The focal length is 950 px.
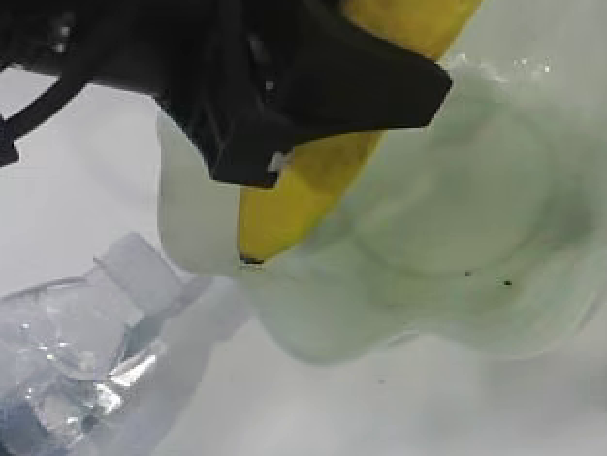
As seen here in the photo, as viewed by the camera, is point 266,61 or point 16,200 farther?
point 16,200

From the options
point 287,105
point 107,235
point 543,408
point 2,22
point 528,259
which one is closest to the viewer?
point 2,22

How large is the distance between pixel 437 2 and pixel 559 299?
5.59 inches

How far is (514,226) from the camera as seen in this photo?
37.9cm

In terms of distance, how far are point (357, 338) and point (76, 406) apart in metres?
0.113

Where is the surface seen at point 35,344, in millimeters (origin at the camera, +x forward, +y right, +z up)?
(374, -102, -45)

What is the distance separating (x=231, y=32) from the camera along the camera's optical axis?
258 mm

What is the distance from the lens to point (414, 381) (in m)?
0.357

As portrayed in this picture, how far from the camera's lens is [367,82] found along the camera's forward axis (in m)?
0.265

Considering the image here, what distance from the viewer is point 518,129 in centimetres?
40.2

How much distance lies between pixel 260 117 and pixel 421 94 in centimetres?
4.8

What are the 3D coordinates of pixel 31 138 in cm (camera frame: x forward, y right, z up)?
(50.4, -13.7, 4.5)

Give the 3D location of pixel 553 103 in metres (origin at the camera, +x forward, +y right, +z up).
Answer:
(0.402, 0.107, 0.053)

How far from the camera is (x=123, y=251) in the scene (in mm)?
385

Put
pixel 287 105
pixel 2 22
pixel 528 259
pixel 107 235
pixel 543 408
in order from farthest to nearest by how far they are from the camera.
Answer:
1. pixel 107 235
2. pixel 528 259
3. pixel 543 408
4. pixel 287 105
5. pixel 2 22

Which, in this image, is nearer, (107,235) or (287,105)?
(287,105)

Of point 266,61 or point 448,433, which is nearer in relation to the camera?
point 266,61

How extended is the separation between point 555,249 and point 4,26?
219 millimetres

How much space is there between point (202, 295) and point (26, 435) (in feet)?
0.297

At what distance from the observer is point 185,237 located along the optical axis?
0.358 metres

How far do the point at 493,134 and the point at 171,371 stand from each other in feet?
0.551

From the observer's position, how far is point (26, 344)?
1.226 feet

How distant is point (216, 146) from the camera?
0.266 metres
